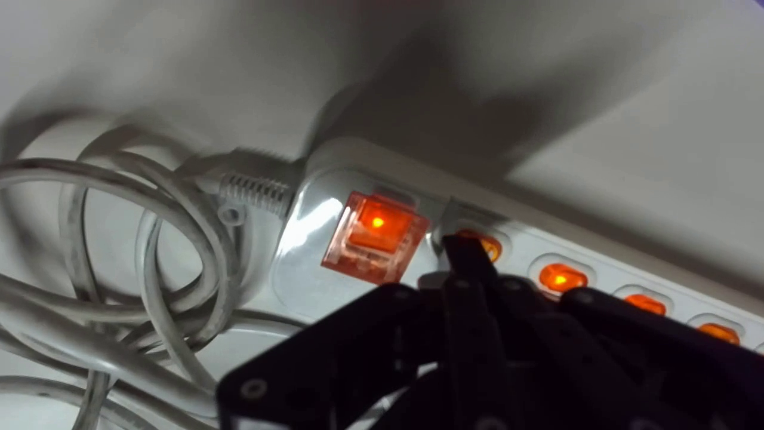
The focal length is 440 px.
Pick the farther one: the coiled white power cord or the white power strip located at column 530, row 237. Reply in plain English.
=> Of the two, the coiled white power cord and the white power strip located at column 530, row 237, the farther is the coiled white power cord.
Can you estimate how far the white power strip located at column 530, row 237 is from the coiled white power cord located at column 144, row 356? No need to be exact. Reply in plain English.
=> The real-world distance between the coiled white power cord located at column 144, row 356 and the white power strip located at column 530, row 237 is approximately 19 centimeters.
